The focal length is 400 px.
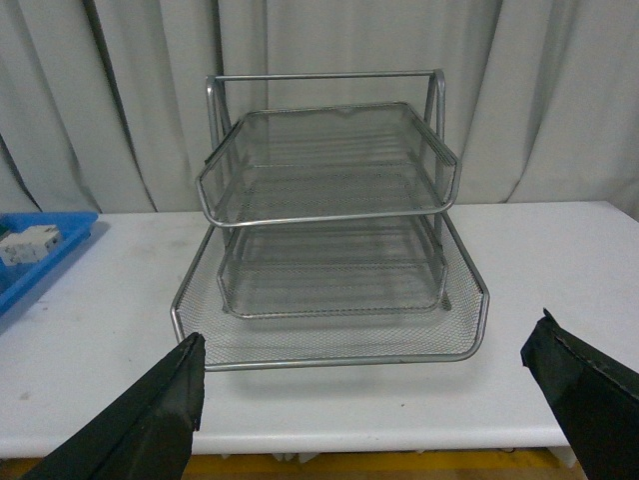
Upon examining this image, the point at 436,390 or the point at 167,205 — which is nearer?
the point at 436,390

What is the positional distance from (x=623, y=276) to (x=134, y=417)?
660 mm

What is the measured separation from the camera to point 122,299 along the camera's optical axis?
54.4cm

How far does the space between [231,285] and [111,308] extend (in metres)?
0.163

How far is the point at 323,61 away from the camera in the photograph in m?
0.609

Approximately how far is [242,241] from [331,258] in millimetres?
136

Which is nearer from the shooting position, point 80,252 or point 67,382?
point 67,382

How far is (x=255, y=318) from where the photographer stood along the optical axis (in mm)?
491

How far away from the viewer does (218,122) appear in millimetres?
611

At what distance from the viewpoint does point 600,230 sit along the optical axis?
0.650m

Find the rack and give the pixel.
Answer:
(329, 250)

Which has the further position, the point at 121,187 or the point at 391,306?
the point at 121,187

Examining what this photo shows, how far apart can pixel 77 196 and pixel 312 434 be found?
640mm

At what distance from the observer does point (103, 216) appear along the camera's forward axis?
758 mm

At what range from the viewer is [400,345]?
0.339 m

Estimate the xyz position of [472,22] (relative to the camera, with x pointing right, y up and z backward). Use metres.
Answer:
(0.221, 0.322, -0.571)

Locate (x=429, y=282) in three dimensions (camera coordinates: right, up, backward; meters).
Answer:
(0.152, -0.052, -0.548)

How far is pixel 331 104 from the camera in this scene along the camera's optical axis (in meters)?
0.644
